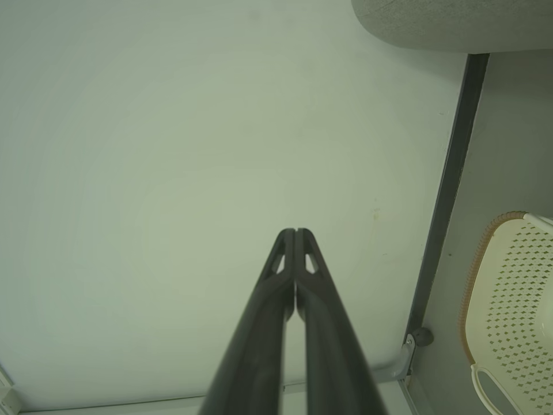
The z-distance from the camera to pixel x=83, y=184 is 63 cm.
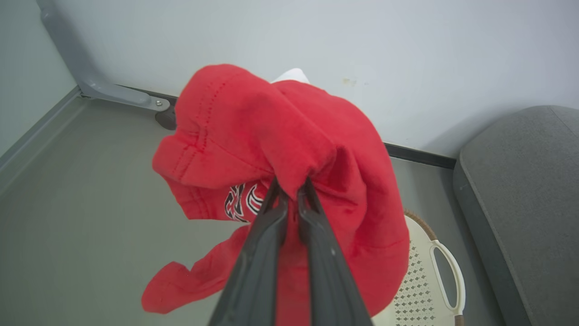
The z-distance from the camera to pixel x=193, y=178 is 12 cm.
